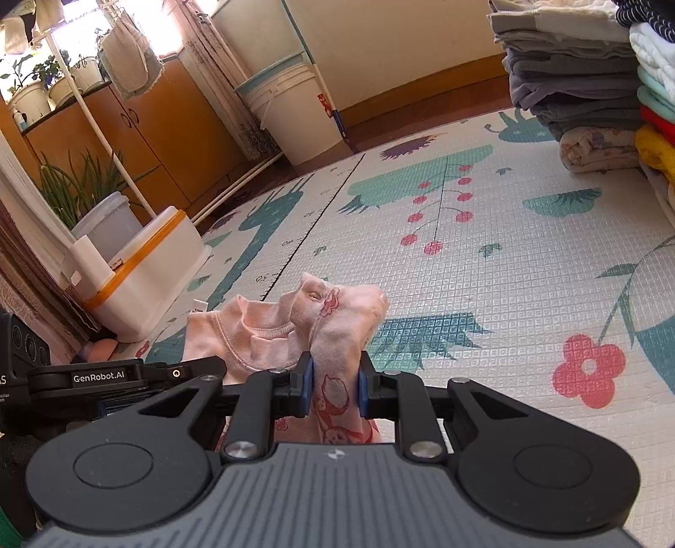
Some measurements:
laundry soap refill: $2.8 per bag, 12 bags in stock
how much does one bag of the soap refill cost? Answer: it costs $2.8 per bag.
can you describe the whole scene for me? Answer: it's a room seen at a tilt, with a light floor mat decorated with teal animals, leaves and red flowers. a black and grey gripper holds a pink piece of clothing in front, and folded laundry is piled up on the right. along the back and left there are wooden cabinets, potted plants, curtains and a white bucket.
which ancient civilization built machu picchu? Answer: the inca built machu picchu in the 15th century.
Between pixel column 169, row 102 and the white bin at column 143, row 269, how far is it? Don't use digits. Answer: Fifty-one inches
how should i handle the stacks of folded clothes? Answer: lift each pile from underneath with steady support so it doesn't topple or come unfolded.
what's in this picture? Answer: a gripper is holding a small pink garment over a patterned play mat, with stacks of folded clothes off to the right and potted plants on the left.
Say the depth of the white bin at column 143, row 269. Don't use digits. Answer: Twenty-seven inches
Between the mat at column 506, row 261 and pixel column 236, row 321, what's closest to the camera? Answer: Pixel column 236, row 321
